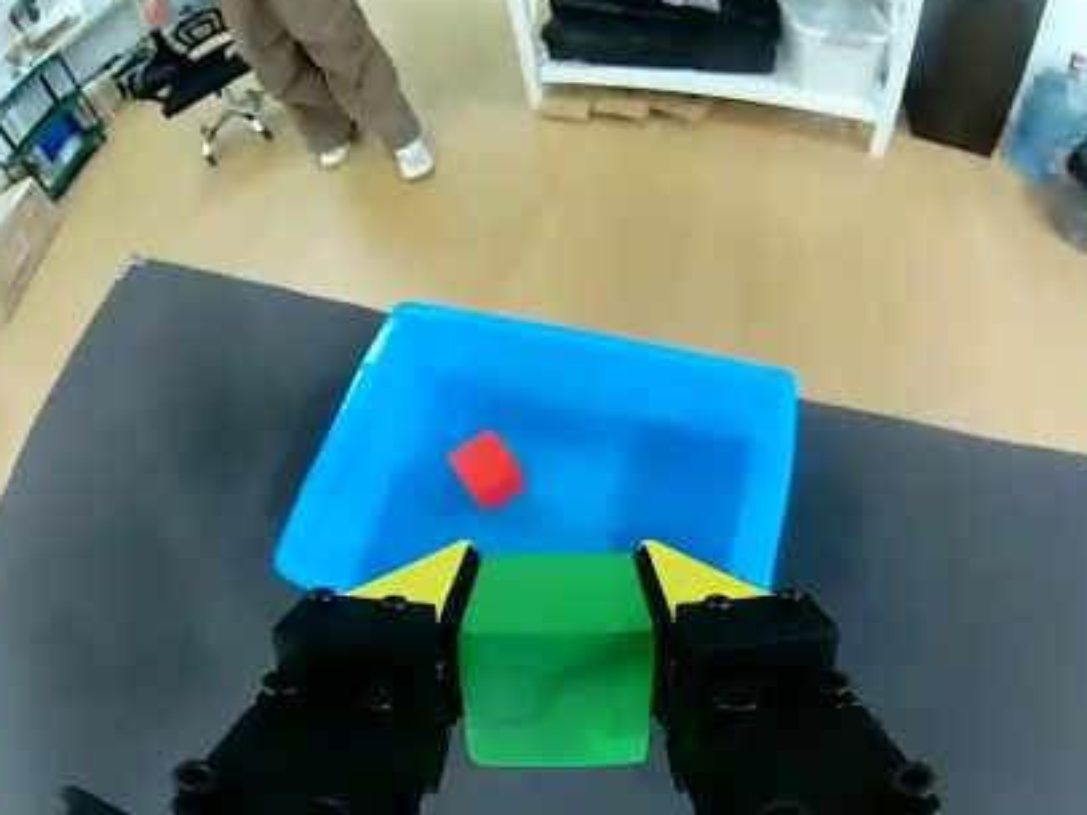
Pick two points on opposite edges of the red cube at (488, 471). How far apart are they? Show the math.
Physical span ≈ 3.8 cm
Edge pixels: (468, 441), (507, 499)
Span in pixels = sqrt((507 - 468)^2 + (499 - 441)^2) = 70 px
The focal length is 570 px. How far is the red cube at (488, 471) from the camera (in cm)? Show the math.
Depth = focal length * physical span / span in pixels = 570 * 3.8 / 70 = 30.9 cm
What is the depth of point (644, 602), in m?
0.096
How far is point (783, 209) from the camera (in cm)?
137.8
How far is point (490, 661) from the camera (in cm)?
8.4
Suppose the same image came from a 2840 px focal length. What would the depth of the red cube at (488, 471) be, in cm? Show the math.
Depth = focal length * physical span / span in pixels = 2840 * 3.8 / 70 = 154.2 cm
